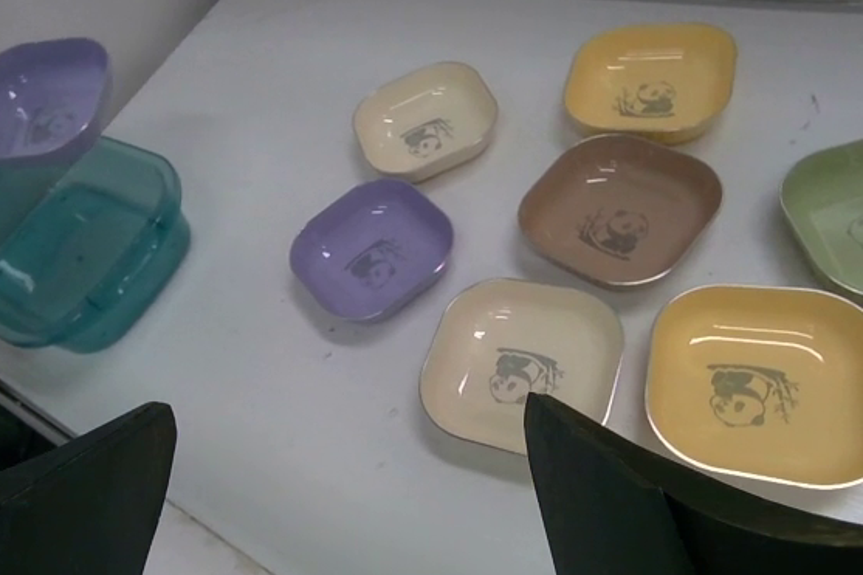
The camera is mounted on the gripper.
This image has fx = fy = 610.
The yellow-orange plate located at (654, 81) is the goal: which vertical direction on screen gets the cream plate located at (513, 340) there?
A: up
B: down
A: up
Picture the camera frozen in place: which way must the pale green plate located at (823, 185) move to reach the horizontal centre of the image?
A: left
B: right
A: left
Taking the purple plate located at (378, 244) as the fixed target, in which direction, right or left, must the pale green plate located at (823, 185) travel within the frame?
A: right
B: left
B: left
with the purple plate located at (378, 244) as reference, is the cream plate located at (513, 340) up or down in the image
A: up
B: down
B: down
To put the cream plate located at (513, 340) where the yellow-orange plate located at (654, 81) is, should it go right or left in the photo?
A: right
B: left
A: right
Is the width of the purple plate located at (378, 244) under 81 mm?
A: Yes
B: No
B: No
